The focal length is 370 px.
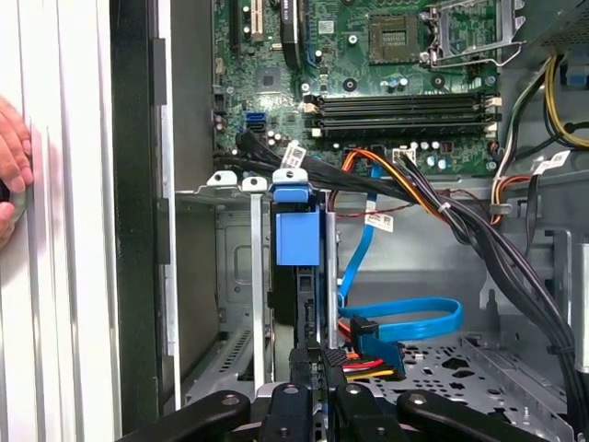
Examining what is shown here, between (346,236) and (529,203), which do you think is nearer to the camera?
(529,203)

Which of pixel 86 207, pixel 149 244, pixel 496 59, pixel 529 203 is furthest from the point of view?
pixel 86 207

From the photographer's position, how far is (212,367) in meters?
0.240

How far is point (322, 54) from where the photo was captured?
0.319m

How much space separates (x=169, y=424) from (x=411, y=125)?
268 mm

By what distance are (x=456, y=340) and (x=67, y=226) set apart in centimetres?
38.6

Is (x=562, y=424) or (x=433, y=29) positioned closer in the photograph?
(x=562, y=424)

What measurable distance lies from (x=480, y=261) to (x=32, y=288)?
1.420 feet

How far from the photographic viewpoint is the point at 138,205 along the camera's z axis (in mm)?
170

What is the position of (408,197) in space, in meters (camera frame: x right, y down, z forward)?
(0.085, -0.020, 0.269)

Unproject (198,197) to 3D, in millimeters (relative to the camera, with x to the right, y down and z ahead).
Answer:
(-56, -17, 220)

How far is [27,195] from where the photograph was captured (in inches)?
14.10

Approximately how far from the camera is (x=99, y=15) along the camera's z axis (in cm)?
35.2

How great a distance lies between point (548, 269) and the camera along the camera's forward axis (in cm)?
31.4

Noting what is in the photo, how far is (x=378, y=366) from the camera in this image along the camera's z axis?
6.81 inches

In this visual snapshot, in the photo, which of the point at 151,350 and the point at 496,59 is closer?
the point at 151,350

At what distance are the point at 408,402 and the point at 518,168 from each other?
28.7cm

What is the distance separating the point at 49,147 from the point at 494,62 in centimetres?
41.1

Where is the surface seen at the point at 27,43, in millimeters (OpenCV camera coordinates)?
(-262, -179, 357)

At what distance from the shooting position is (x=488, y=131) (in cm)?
29.4

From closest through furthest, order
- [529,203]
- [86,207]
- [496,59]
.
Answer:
[529,203] → [496,59] → [86,207]

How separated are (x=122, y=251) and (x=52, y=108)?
276mm

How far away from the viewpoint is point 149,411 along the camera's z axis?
0.171 m
